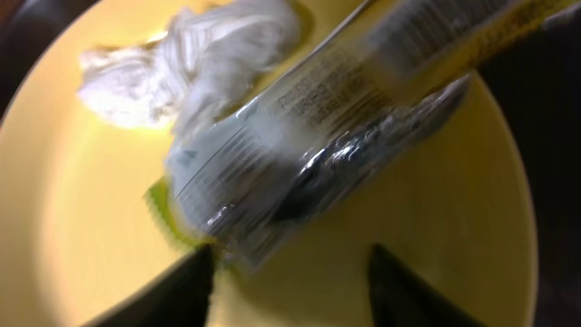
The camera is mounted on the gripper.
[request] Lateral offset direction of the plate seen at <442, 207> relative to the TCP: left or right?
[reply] Looks like right.
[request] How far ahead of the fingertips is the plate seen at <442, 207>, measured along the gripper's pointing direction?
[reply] 0.006 meters.
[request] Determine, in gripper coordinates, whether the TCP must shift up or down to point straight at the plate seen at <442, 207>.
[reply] Go up.
